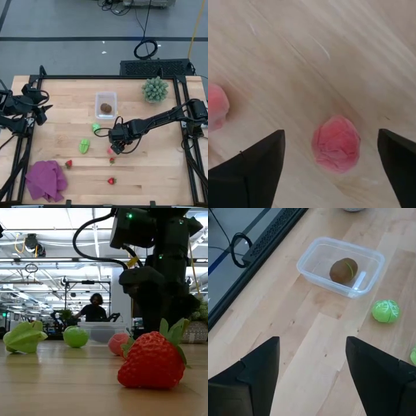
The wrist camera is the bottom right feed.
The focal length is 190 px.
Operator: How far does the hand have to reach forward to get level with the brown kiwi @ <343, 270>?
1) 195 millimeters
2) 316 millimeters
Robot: 2) 316 millimeters
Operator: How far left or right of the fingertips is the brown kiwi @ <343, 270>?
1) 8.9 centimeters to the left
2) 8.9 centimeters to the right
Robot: 2) 8.9 centimeters to the right
